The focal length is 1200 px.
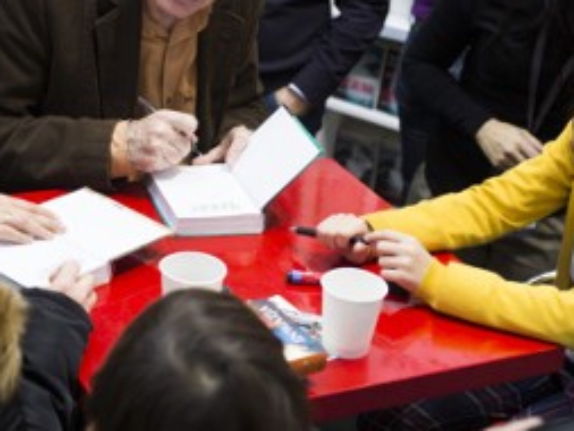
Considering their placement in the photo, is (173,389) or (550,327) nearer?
(173,389)

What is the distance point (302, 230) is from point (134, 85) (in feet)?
1.73

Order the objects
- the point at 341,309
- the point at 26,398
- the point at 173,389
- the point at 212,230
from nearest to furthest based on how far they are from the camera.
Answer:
the point at 173,389, the point at 26,398, the point at 341,309, the point at 212,230

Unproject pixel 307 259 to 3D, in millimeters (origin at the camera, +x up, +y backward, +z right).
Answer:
(-76, -2090, 35)

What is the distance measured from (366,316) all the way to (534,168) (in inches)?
29.8

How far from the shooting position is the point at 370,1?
3384mm

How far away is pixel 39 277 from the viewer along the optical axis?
5.97 feet

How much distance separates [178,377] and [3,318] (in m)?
0.25

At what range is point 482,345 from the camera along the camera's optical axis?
192cm

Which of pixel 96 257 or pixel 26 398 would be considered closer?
pixel 26 398

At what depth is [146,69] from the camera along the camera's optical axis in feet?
8.13

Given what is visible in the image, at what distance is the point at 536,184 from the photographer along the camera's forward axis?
238cm

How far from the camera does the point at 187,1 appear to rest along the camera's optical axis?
91.5 inches

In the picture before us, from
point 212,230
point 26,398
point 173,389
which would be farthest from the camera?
point 212,230

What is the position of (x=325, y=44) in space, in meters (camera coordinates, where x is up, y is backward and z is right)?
(0.48, -3.36, 0.11)

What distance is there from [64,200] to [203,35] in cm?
58

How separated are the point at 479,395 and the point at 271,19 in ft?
4.56

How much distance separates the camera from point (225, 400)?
3.94ft

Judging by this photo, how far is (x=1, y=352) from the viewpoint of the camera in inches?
51.9

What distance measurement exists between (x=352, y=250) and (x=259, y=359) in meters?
0.86

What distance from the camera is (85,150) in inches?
86.6

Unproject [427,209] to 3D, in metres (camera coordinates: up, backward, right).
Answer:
(0.01, -2.33, 0.27)

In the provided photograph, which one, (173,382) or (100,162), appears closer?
(173,382)
